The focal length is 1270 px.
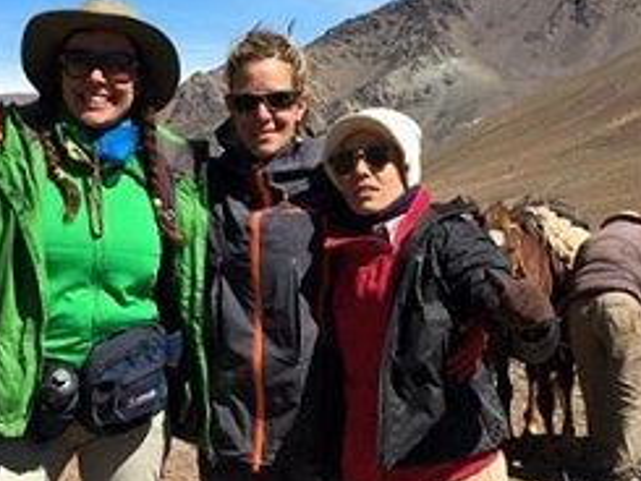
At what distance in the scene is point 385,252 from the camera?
132 inches

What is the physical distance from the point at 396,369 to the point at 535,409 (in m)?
7.86

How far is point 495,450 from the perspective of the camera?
3.42 m

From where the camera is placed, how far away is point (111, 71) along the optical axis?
344 cm

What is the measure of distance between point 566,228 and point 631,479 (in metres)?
2.17

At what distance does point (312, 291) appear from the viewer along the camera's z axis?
3.50m

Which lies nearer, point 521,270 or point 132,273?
point 132,273

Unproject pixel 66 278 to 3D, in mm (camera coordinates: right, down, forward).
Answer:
(-676, 101, 3353)

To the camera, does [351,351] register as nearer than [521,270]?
Yes

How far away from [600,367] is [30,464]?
5841 millimetres

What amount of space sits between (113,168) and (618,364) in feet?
18.5

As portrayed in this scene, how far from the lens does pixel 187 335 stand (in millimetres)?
3525

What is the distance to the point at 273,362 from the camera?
3489mm

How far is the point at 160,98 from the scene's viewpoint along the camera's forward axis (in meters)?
3.62

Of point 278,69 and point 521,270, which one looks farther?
point 521,270

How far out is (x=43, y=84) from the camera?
3.54m

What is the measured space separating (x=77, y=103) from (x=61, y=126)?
0.08 meters

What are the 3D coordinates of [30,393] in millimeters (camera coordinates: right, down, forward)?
(-760, 399, 3263)

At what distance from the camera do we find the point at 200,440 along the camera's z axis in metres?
3.56

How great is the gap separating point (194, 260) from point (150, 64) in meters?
0.56

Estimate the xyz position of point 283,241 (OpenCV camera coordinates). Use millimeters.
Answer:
(-101, 5, 3478)
